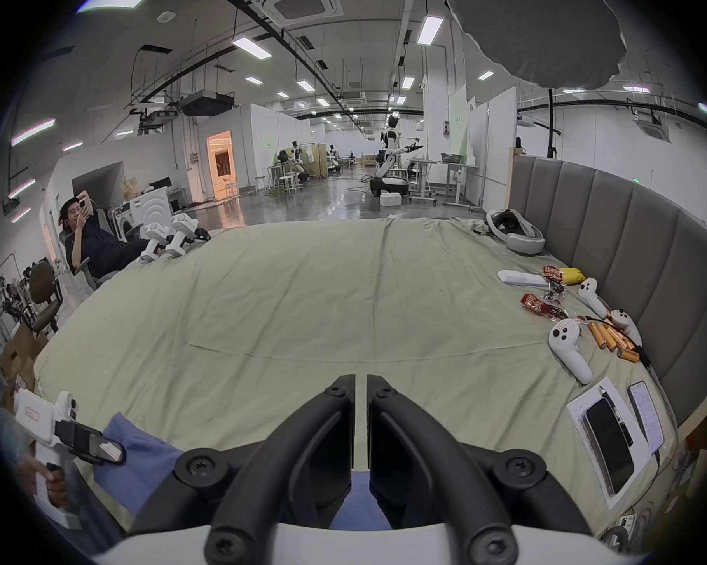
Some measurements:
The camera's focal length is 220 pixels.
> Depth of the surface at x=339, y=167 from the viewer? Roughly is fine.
roughly 5.92 metres
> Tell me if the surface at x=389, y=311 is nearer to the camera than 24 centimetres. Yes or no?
no
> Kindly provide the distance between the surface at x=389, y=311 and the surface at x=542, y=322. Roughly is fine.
roughly 0.33 metres
